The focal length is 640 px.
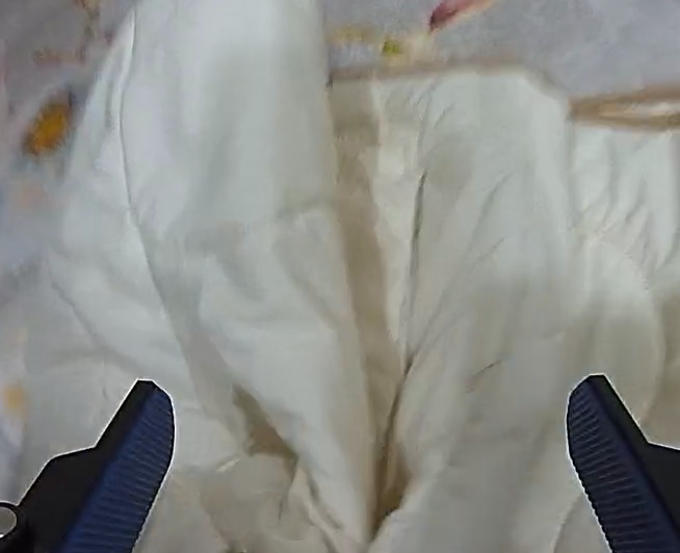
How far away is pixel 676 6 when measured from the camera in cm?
26.0

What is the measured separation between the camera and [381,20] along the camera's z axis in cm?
35.3

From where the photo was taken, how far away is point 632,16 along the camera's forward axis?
0.27 metres

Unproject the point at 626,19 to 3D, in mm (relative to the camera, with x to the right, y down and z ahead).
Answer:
(140, -124, 272)

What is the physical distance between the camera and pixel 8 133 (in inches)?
20.95

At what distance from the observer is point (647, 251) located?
0.21m

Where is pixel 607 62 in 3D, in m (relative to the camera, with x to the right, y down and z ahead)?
(0.127, -0.099, 0.271)

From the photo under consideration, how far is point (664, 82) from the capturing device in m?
0.25

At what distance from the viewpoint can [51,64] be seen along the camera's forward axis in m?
0.53

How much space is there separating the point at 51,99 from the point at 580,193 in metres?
0.47

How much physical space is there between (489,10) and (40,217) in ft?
1.17

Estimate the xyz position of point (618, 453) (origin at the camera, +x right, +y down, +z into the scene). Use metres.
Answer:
(0.043, 0.029, 0.091)

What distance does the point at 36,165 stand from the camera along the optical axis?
1.586 ft

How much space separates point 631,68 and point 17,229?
44.7 centimetres

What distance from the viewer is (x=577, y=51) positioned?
0.924 feet
